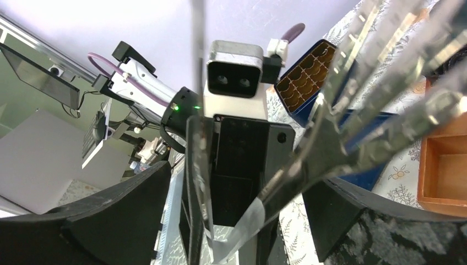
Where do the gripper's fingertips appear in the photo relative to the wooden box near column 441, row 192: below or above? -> Above.
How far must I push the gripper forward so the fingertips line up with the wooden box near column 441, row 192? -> 6 cm.
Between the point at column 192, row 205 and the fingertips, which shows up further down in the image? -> The point at column 192, row 205.
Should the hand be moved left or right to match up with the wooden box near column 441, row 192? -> Right.
